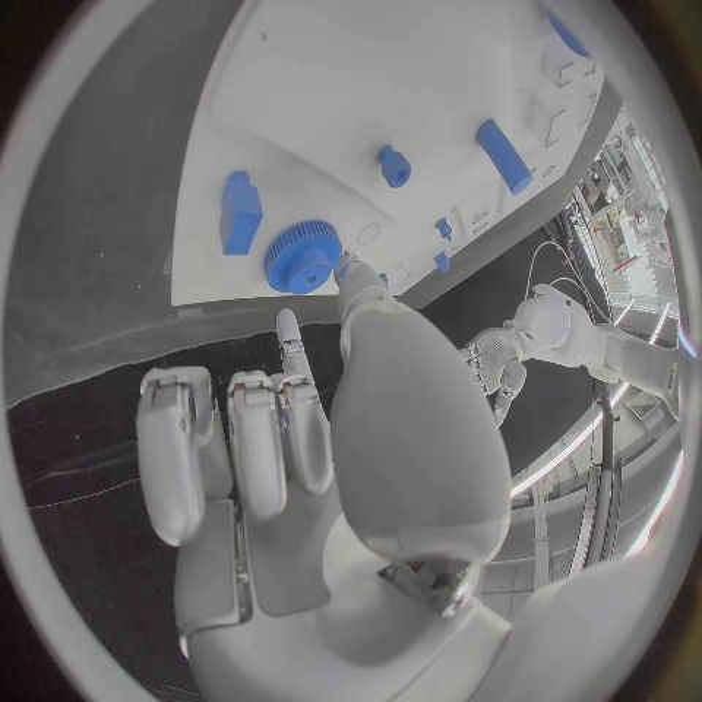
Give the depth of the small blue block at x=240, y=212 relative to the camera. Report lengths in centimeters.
6.6 cm.

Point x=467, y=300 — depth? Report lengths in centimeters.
86.1 cm.

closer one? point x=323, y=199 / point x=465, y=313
Point x=323, y=199.

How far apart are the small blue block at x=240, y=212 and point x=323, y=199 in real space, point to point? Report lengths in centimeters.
6.4 cm.

